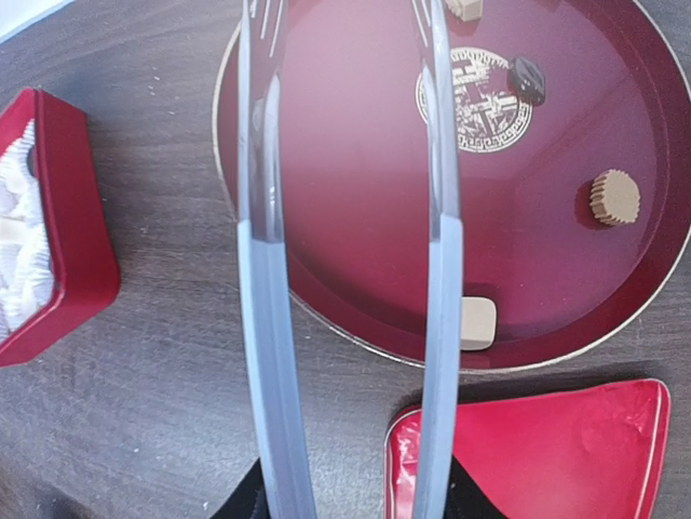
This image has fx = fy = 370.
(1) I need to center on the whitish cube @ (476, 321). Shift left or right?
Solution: right
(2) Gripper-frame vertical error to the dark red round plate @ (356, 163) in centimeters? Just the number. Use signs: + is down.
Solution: -5.4
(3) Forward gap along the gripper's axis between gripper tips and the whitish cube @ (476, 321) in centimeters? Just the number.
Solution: 8.7
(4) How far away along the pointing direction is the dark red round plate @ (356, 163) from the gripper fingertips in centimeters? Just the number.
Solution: 14.3
